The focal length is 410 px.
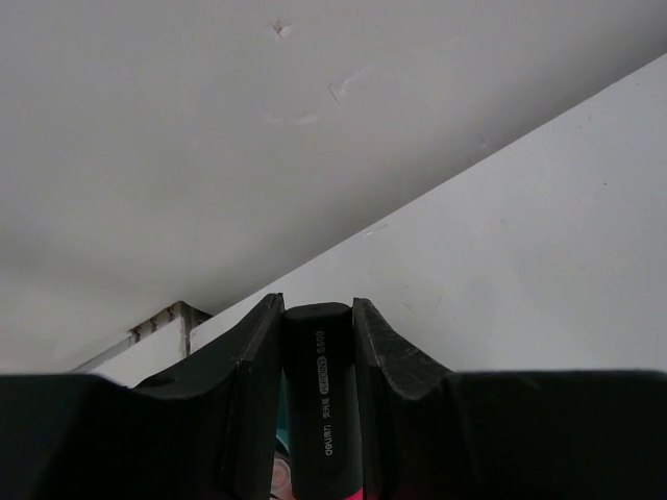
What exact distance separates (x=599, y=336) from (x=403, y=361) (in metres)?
0.223

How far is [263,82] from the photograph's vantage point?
0.289 meters

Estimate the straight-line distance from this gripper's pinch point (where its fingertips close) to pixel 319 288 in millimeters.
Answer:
231

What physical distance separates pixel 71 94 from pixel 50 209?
0.376 ft

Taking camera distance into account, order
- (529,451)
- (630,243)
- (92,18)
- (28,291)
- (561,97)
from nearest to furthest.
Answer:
(529,451), (92,18), (630,243), (561,97), (28,291)

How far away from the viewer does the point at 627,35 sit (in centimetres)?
31.7

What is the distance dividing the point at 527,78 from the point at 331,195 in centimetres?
19.2

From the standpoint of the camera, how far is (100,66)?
0.257 meters

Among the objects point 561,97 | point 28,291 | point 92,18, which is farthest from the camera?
point 28,291

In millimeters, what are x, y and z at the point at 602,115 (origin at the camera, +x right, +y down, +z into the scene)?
(201, -106, 304)

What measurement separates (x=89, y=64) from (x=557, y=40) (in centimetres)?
33.4

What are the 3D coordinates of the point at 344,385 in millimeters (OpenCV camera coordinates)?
(3, 44, 139)

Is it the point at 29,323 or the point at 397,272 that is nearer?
the point at 397,272

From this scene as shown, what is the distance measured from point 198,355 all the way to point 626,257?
27.4 cm

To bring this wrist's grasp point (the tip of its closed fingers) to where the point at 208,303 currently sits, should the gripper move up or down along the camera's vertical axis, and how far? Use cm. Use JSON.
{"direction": "down", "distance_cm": 4.0}

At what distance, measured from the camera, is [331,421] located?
140 mm

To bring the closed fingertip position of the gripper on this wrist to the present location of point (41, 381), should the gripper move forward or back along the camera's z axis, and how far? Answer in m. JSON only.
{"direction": "back", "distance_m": 0.116}

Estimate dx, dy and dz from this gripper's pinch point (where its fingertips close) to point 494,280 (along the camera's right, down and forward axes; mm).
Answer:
(121, 2, 147)

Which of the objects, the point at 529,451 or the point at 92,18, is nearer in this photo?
the point at 529,451

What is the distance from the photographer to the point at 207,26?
25.4cm

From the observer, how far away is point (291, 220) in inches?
15.89

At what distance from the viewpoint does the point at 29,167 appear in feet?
0.984

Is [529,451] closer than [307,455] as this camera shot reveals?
Yes

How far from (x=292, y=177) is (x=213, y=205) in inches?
3.02

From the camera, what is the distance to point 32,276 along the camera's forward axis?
0.392 m

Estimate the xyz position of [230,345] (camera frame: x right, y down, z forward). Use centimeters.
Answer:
(-2.4, 2.0, 9.3)

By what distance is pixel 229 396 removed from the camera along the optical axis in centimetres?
6.5
